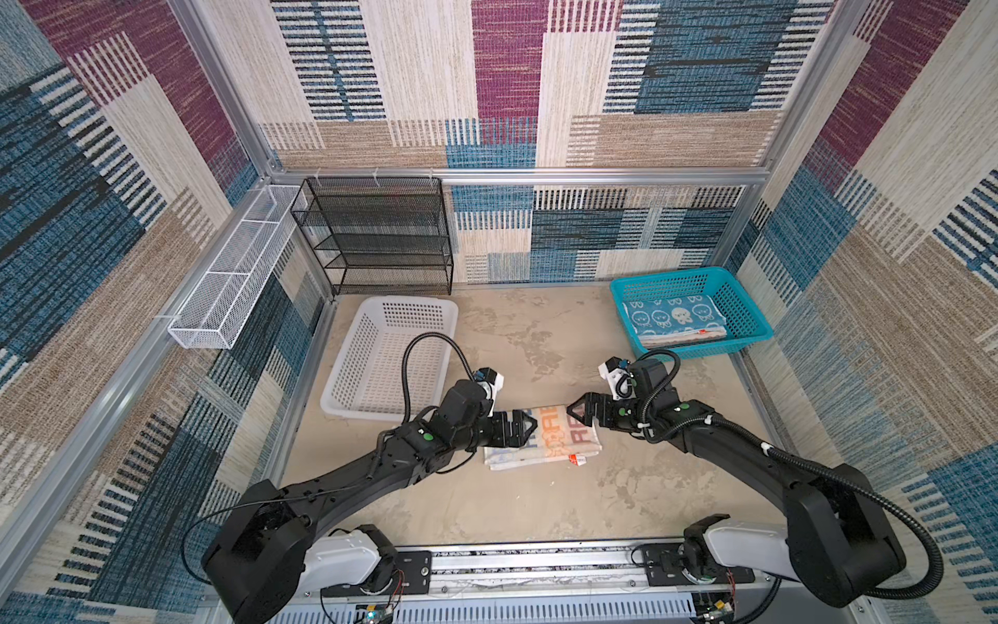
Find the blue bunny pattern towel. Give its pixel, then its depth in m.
(680, 318), 1.099 m
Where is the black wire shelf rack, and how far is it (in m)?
(370, 235), 1.119 m
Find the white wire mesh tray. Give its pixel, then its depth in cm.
(261, 235), 87.1 cm
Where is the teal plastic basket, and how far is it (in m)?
(745, 324), 1.043 m
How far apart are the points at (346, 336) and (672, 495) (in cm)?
83.6
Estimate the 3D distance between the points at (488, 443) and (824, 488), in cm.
48.4
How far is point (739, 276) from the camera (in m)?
1.102
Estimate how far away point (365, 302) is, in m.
1.058
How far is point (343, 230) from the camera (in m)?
1.099
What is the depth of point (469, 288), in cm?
125.0
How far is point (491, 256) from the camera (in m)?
1.183
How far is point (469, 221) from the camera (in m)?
1.096
